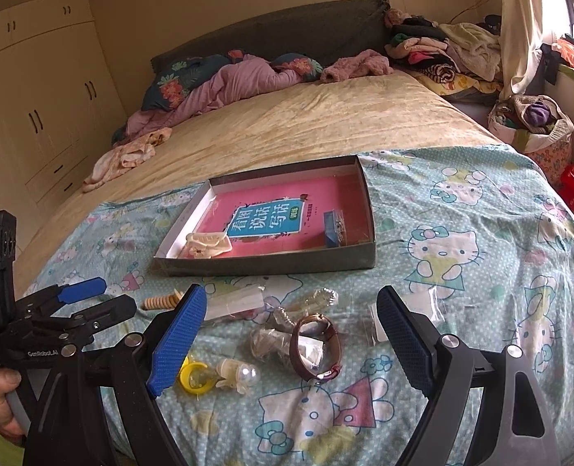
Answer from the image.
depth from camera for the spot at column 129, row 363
Somewhere near 6.3 centimeters.

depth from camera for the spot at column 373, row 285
Somewhere near 26.1 centimeters.

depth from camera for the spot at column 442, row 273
Somewhere near 23.8 centimeters.

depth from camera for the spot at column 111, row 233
Somewhere near 51.2 centimeters.

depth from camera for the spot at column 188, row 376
Somewhere near 22.5 centimeters.

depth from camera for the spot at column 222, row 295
Somewhere near 28.6 centimeters.

